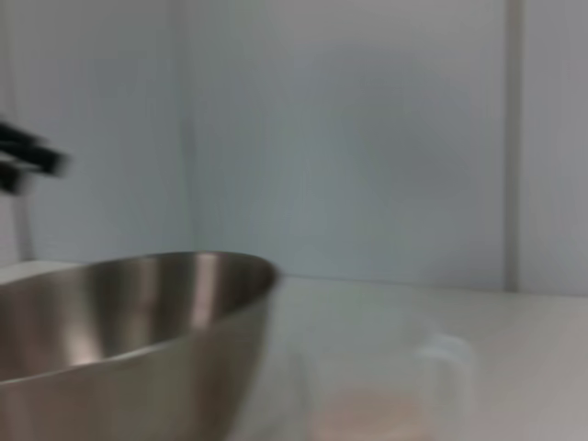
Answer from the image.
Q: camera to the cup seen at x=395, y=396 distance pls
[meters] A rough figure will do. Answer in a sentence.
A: The z-distance from the camera to the cup seen at x=395, y=396 is 0.37 meters.
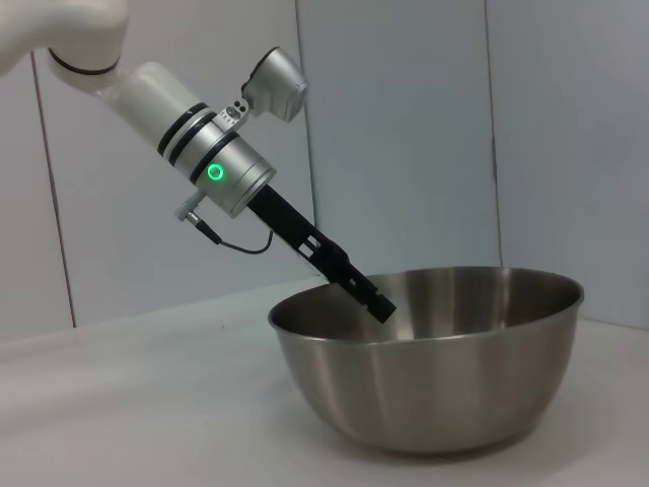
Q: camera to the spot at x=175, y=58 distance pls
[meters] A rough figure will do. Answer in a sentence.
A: The z-distance from the camera to the spot at x=175, y=58 is 0.90 meters.
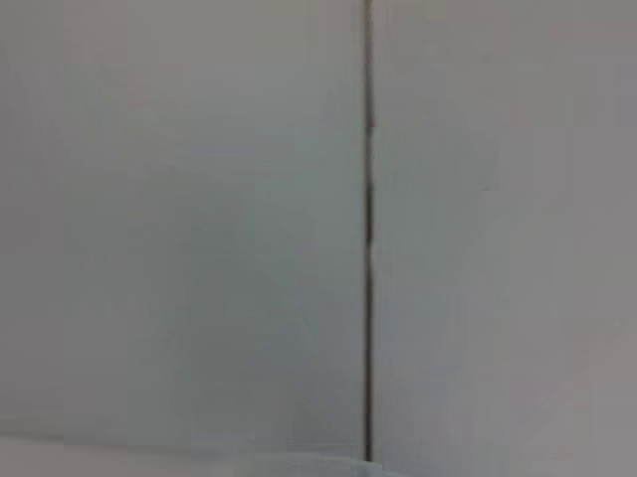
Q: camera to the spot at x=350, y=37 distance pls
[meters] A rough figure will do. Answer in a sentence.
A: The z-distance from the camera to the spot at x=350, y=37 is 0.46 meters.
